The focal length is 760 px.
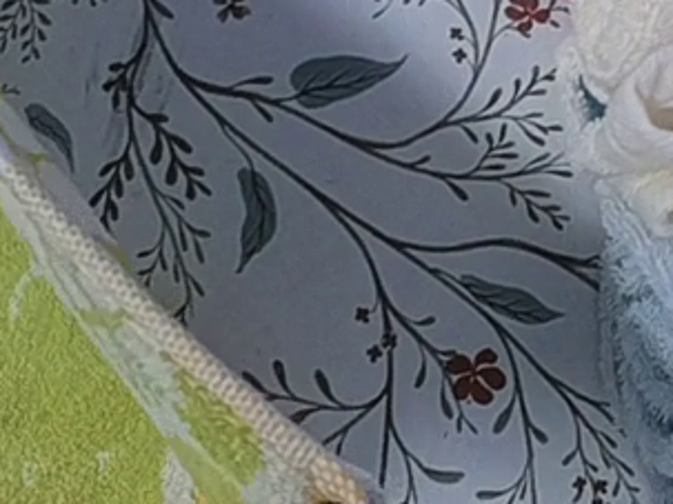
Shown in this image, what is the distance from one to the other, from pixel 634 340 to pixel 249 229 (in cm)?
10.4

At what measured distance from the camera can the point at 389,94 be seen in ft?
0.68

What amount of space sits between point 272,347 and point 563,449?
84mm

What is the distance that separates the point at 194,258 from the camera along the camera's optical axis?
202 mm

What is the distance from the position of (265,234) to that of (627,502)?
4.97 inches

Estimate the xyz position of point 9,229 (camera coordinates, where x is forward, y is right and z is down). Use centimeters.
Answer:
(19.9, -9.1, -0.4)

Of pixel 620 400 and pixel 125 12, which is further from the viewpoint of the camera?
pixel 125 12

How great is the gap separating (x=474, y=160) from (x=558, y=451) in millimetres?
84

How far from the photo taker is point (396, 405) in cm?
19.9

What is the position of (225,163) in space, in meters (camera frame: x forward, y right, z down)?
(0.205, -0.030, -0.024)

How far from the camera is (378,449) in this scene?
197 mm

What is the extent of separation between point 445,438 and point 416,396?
0.01 meters

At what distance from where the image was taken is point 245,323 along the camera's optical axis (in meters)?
0.20

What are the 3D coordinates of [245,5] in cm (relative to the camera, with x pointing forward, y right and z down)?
(21.0, -2.7, -7.1)

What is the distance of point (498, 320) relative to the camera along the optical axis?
20.1 centimetres

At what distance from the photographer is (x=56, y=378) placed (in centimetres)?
19.4

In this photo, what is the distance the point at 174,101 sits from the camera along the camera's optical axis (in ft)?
0.68

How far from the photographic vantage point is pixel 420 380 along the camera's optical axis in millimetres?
199

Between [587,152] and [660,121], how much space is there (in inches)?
0.92

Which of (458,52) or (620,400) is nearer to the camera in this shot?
(620,400)
